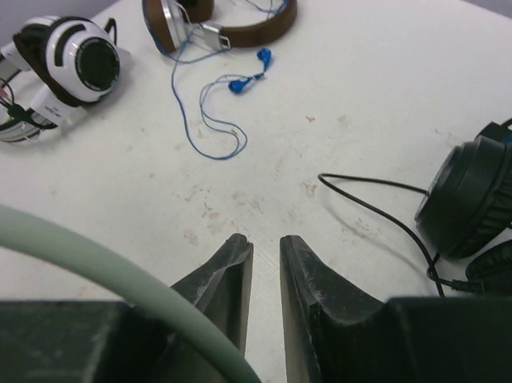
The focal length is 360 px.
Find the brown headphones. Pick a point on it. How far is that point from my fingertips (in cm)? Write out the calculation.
Where the fingertips would meet: at (264, 242), depth ≈ 14.9 cm
Brown headphones: at (251, 36), depth ≈ 48.4 cm
Forward = object depth − fingertip depth = 48.4 − 14.9 = 33.5 cm
Right of the fingertips ≈ -2.4 cm
Down from the fingertips ≈ -23.6 cm
Straight-line distance = √(forward² + right² + down²) = √(33.5² + (-2.4)² + (-23.6)²) = 41.0 cm
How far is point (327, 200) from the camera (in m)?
0.373
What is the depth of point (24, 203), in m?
0.438
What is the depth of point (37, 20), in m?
0.454
